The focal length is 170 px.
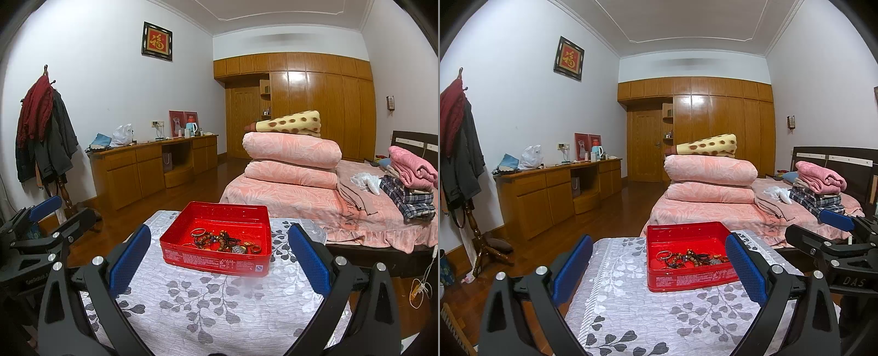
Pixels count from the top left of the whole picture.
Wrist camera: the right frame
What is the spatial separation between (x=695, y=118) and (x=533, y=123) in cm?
292.4

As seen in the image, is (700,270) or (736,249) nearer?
(736,249)

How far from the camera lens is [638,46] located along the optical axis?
2.848 m

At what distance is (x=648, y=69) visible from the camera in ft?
10.617

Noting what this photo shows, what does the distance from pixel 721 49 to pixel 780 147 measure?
2629 millimetres

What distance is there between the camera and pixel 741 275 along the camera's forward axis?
0.081 m

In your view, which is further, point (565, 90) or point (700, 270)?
point (565, 90)

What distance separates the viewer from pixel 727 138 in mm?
1081

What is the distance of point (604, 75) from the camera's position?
9.221 ft

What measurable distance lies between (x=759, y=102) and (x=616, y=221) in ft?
11.867

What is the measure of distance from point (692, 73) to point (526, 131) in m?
3.381

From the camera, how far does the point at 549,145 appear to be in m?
1.835

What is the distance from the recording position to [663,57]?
311.9cm

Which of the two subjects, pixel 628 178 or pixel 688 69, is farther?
pixel 628 178

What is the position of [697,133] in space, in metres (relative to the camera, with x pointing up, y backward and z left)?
(1.091, -3.294, -0.793)

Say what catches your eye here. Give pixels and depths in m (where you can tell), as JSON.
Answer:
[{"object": "red tin", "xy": [688, 279], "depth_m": 0.315}, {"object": "bench", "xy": [631, 309], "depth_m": 0.265}, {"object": "plain metal bangle", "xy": [664, 256]}]

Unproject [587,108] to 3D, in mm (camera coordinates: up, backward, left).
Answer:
(1361, -2528, 1251)

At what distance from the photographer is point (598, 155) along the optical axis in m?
2.369
